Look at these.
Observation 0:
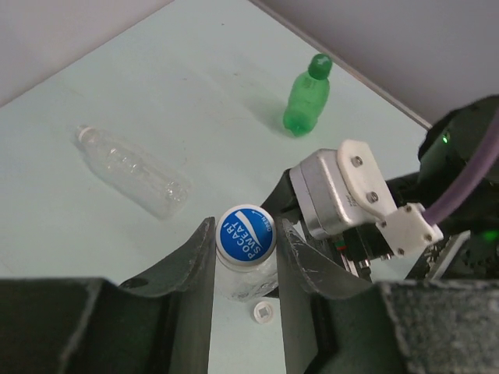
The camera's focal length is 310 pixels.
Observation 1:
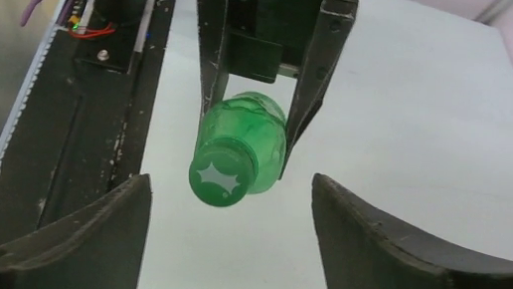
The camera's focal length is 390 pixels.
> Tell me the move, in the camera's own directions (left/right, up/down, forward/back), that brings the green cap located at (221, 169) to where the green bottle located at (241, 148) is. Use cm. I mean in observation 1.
Right 0.9 cm, up 1.0 cm and forward 1.0 cm
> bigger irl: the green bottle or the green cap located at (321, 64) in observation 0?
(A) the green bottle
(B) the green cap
A
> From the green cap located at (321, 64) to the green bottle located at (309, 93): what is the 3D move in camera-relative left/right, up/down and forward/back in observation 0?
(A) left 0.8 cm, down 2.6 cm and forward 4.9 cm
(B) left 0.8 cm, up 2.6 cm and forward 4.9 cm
A
